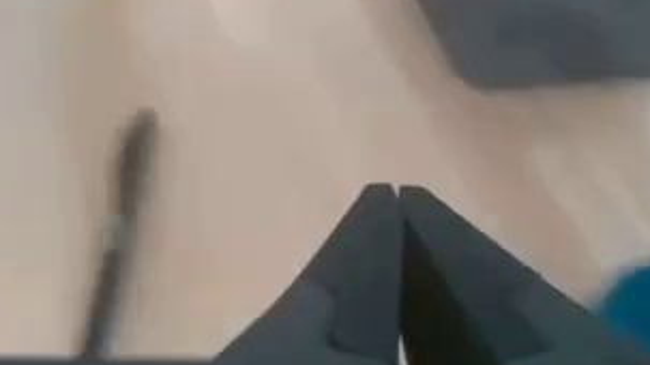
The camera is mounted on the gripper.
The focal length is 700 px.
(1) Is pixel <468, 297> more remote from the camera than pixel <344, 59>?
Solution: no
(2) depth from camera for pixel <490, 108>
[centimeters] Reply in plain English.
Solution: Pixel <490, 108> lies at roughly 41.7 centimetres from the camera.
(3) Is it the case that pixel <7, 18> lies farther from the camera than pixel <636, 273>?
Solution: yes
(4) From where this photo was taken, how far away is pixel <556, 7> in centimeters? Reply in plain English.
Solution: The camera is separated from pixel <556, 7> by 37.0 centimetres.
